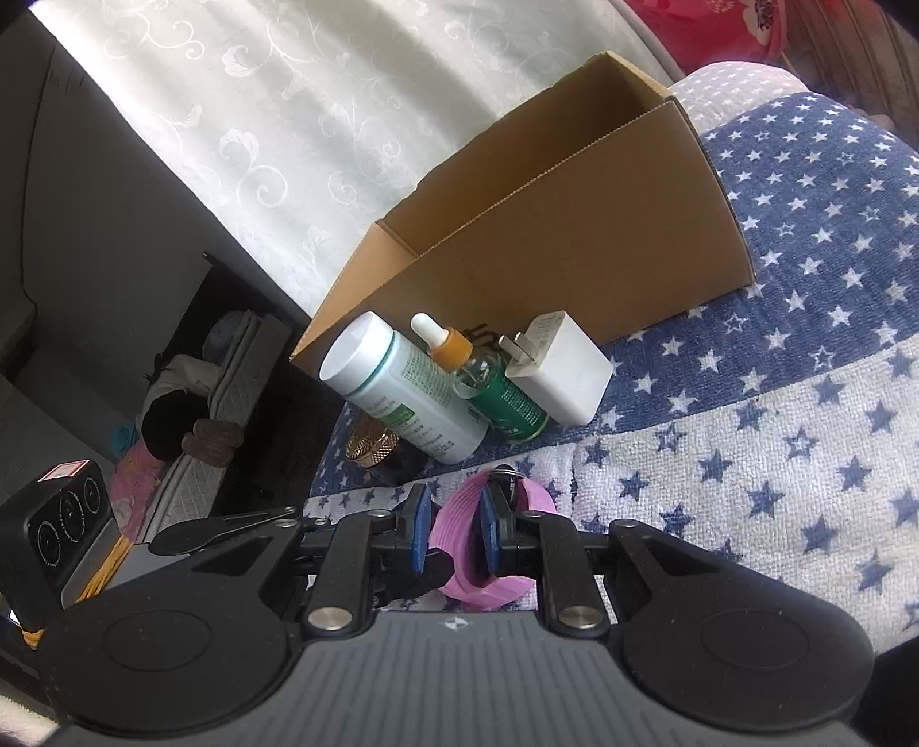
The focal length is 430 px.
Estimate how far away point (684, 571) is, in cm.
7.0
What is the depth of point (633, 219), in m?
0.180
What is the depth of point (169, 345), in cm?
240.4
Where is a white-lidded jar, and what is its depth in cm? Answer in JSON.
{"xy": [371, 364], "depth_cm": 23.5}
